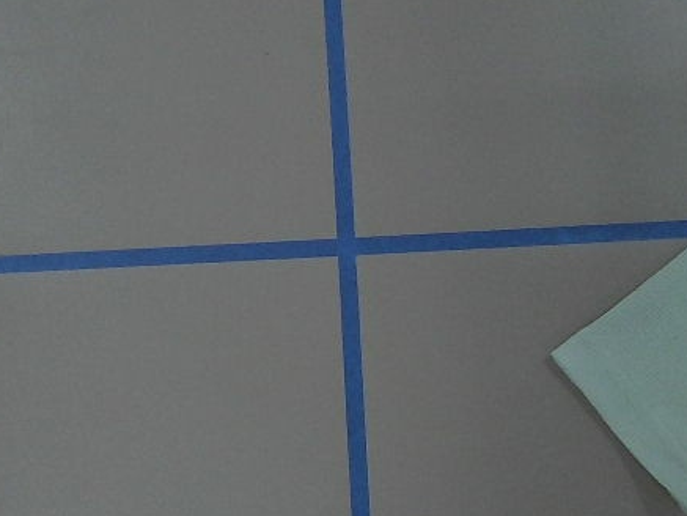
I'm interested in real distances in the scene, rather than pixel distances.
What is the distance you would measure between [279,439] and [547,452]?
142 mm

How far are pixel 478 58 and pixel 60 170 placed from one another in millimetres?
238

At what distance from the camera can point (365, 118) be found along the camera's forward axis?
40.5 centimetres

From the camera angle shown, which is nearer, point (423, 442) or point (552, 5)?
point (423, 442)

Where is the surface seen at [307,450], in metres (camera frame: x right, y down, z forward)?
(-0.019, 0.103, 0.384)

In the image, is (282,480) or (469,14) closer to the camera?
(282,480)

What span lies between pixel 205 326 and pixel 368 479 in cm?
12.0

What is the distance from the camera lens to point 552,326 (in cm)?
39.1

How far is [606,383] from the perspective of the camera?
385 millimetres

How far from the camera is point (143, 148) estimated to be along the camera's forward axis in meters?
0.405

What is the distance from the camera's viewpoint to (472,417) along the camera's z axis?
1.264 ft

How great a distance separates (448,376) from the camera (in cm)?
38.8

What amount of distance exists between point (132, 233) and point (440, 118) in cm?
18.0

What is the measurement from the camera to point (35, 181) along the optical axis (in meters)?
0.404

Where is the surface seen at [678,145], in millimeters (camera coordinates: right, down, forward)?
(181, -60, 401)

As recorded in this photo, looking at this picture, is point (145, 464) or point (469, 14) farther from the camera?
point (469, 14)

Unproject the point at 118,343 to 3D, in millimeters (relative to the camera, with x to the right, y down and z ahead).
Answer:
(-122, 46, 393)

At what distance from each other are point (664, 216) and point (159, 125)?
0.914ft

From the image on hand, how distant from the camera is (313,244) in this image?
396 mm

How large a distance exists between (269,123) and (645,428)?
0.258m

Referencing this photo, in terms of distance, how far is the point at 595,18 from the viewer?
0.410 meters
